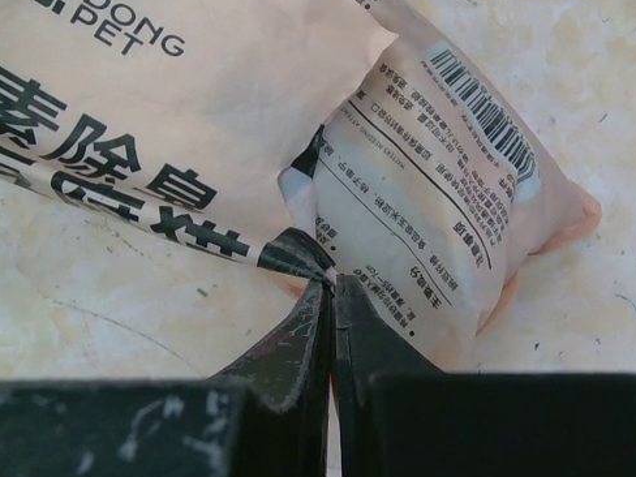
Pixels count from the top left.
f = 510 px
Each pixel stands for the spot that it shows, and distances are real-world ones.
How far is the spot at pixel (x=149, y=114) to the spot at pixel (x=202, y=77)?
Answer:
1.9 cm
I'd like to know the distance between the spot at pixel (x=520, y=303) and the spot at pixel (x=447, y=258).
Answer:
11.6 cm
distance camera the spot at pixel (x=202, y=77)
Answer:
15.5 cm
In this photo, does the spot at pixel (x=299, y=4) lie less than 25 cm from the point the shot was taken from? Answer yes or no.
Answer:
yes
